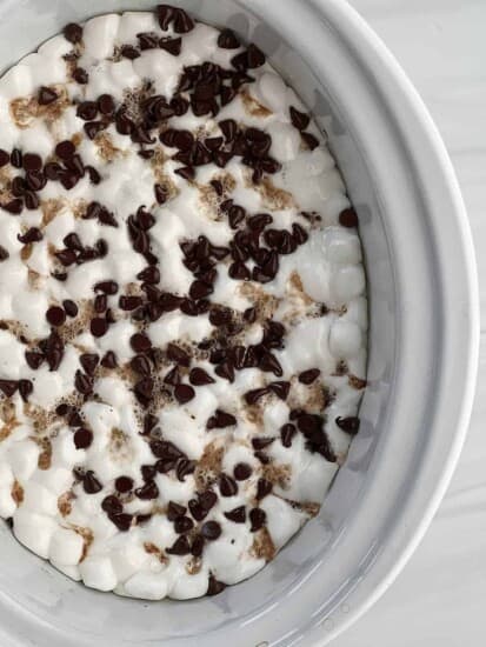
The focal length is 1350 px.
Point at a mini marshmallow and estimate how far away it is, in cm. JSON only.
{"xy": [34, 531], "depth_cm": 53.2}
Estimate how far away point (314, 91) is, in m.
0.52
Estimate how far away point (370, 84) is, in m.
0.49
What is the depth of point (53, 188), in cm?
52.5
